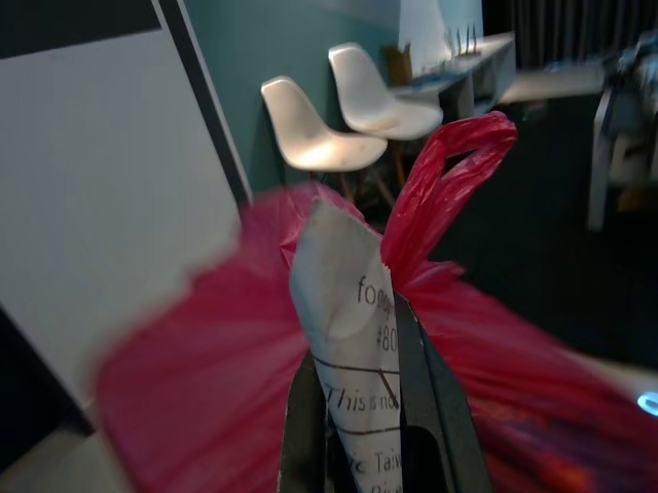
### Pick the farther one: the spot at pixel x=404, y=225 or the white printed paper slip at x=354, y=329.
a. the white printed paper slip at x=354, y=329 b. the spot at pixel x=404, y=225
b

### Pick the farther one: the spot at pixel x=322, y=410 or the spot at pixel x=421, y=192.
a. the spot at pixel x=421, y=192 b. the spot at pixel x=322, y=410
a

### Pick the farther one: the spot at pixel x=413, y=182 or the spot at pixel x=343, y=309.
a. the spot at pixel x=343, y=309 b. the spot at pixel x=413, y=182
b

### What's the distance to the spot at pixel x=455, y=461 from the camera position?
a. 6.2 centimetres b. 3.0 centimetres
a

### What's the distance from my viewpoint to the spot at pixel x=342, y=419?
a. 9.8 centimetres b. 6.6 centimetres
b

